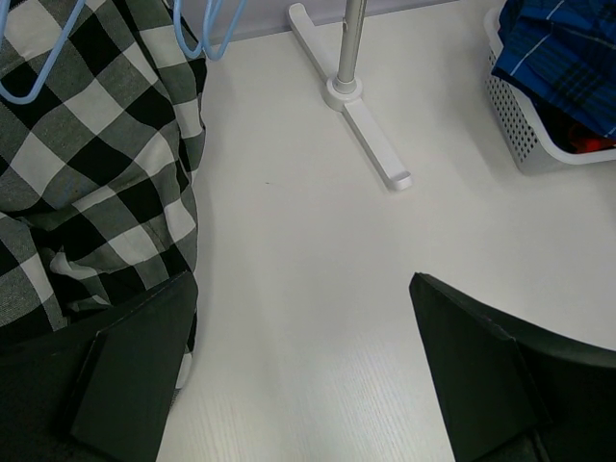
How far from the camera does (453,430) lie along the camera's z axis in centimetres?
11.1

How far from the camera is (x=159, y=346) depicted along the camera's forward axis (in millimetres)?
112

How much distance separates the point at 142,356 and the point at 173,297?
1.04 inches

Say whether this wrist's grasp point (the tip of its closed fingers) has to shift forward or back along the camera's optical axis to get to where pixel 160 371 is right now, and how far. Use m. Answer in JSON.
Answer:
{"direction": "back", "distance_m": 0.036}

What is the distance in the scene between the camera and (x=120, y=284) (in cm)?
37.8

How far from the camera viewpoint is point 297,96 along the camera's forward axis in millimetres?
591

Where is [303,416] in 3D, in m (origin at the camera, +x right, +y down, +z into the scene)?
(-0.007, 0.210, 0.431)

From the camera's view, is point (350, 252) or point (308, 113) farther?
point (308, 113)

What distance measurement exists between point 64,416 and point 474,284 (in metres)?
0.503

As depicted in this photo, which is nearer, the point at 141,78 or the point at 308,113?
the point at 141,78

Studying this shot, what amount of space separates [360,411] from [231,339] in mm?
175

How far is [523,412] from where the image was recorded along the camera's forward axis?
75mm

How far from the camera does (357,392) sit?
443mm

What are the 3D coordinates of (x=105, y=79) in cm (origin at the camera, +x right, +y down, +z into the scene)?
(-19.7, -15.0, 35.9)

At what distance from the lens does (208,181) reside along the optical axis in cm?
53.1

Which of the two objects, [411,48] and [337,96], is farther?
[411,48]

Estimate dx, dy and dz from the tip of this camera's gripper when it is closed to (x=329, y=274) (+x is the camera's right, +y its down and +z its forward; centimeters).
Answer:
(2.8, 3.3, 34.3)

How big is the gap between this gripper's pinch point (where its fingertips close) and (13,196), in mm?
288

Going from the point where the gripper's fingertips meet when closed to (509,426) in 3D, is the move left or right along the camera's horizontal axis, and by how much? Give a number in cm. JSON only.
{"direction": "right", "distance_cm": 4.5}

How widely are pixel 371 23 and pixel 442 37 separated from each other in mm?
127

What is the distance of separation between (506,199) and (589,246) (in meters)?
0.129

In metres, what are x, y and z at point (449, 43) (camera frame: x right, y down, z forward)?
(0.243, -0.333, 0.648)

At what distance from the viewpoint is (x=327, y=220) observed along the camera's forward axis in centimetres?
51.9

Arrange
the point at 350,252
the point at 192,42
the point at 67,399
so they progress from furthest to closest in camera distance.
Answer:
the point at 350,252, the point at 192,42, the point at 67,399

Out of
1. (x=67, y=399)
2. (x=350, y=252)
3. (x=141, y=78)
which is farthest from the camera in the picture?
(x=350, y=252)

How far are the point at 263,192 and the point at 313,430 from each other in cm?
30.9

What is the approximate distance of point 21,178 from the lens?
0.998ft
